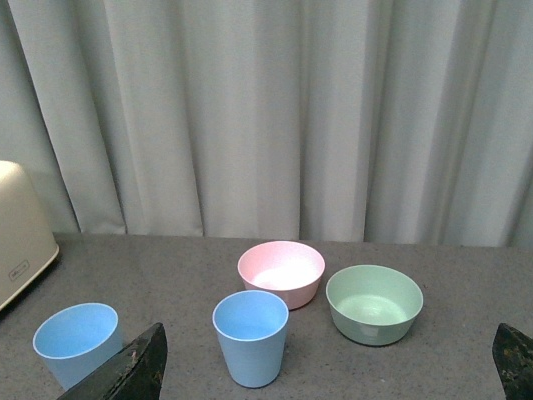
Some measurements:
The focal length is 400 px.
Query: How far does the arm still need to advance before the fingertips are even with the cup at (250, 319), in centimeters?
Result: roughly 27.1 cm
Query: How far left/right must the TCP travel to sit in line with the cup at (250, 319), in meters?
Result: left by 0.053 m
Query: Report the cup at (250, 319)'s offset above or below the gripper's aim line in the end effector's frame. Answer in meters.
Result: down by 0.228 m
